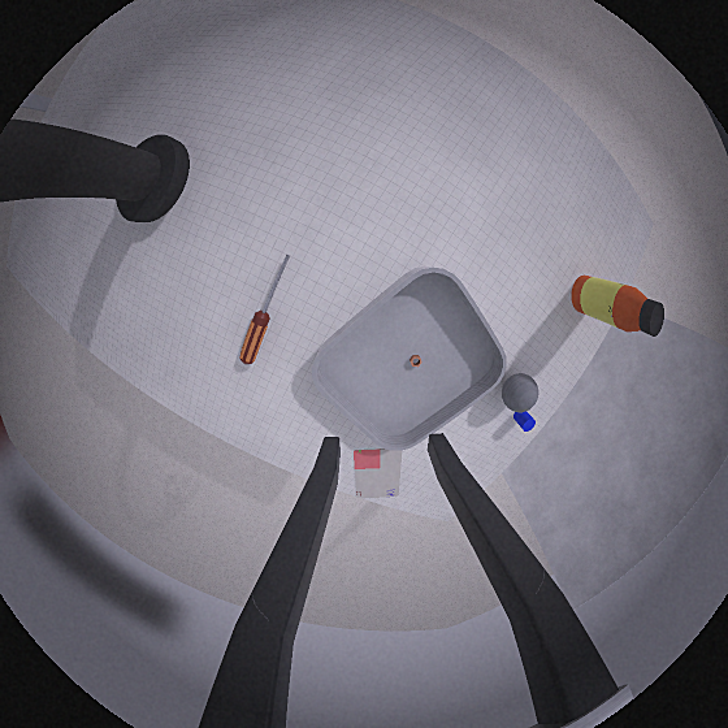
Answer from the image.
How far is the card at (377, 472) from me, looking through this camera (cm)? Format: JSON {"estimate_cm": 29.7}
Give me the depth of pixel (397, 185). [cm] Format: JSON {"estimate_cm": 18.3}
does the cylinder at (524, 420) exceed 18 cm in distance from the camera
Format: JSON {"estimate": true}
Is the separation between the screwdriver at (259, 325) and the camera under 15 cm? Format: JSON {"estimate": false}
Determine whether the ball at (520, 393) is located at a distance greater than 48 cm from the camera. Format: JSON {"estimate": false}
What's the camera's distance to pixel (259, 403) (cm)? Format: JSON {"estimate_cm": 25.7}
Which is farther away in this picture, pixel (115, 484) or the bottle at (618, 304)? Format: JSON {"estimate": "pixel (115, 484)"}
